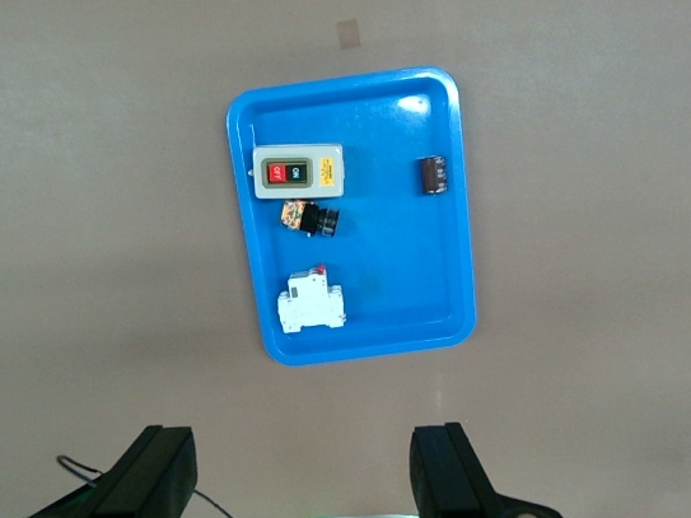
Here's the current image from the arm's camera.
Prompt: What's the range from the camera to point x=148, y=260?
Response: That's 0.612 metres.

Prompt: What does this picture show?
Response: A blue tray holding several small electrical parts sits on a plain beige-grey surface, with two black gripper fingers at the bottom edge of the view.

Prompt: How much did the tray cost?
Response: Can't tell from the photo.

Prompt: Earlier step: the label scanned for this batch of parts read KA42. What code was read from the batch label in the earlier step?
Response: The batch label read KA42.

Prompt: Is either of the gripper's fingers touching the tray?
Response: No, neither finger is touching the tray.

